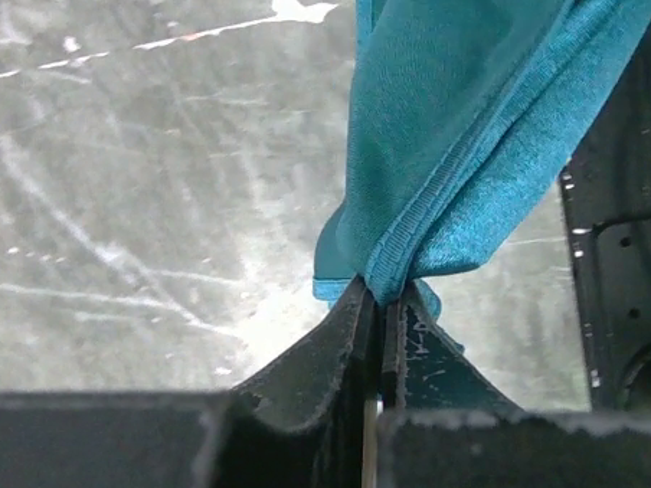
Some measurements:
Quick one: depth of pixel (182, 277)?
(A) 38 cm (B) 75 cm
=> (A) 38 cm
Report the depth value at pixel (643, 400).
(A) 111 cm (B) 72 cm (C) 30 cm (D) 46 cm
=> (C) 30 cm
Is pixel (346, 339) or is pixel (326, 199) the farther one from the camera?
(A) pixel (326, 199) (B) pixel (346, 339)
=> (A) pixel (326, 199)
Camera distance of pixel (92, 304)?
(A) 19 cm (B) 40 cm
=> (B) 40 cm
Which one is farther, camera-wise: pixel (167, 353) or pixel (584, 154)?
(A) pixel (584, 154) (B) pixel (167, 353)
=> (B) pixel (167, 353)
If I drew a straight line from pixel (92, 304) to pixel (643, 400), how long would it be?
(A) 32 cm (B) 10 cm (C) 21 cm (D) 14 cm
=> (A) 32 cm
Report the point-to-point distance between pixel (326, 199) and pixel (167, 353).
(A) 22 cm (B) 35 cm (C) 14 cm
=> (C) 14 cm
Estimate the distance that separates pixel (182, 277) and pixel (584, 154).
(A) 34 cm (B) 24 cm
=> (B) 24 cm
